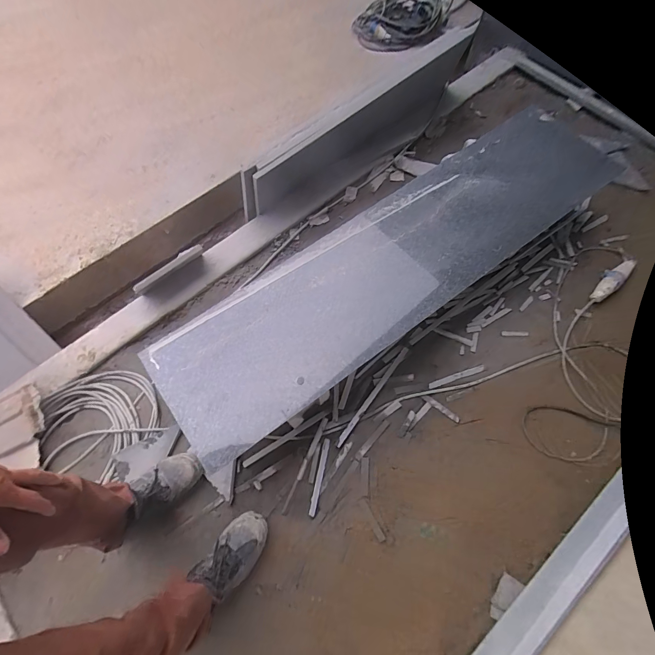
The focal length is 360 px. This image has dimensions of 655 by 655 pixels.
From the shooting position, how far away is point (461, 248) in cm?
107.0

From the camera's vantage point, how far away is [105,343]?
3.925ft

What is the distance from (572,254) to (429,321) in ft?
2.05

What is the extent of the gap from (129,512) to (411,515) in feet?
2.31

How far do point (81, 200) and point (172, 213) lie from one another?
1.220 ft

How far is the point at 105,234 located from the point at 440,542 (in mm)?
1586

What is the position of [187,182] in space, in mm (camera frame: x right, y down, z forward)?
(-592, -614, 1523)

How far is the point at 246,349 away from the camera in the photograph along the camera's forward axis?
955mm

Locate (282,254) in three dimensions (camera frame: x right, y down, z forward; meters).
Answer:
(-0.166, -0.272, 1.344)

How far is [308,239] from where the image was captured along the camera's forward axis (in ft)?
4.47

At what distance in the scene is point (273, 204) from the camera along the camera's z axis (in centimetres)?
133.9

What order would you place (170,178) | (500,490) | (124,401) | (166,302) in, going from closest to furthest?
(500,490) → (124,401) → (166,302) → (170,178)

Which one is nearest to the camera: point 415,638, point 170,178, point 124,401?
point 415,638

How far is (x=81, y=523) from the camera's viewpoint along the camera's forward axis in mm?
714

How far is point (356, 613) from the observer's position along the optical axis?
2.917ft

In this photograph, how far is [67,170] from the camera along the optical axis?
158.1 cm

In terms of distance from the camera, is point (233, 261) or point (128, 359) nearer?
point (128, 359)

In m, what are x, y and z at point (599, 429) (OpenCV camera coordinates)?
(0.774, 0.290, 1.025)

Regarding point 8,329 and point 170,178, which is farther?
point 170,178

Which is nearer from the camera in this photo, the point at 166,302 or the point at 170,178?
the point at 166,302

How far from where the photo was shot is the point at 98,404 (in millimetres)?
1133

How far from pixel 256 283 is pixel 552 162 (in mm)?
1060

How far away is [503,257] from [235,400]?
2.845 ft
